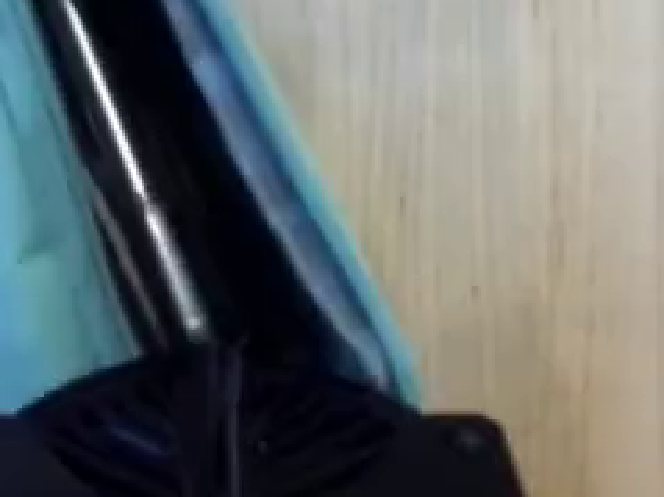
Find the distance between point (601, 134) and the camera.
It's roughly 31.6 centimeters from the lens.
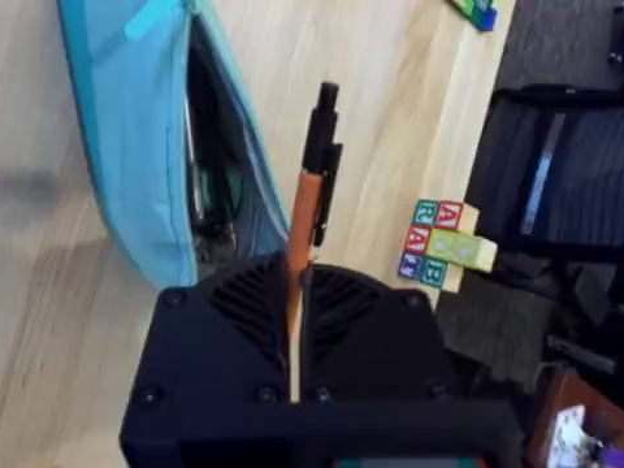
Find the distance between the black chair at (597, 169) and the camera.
It's roughly 121.3 centimeters from the lens.
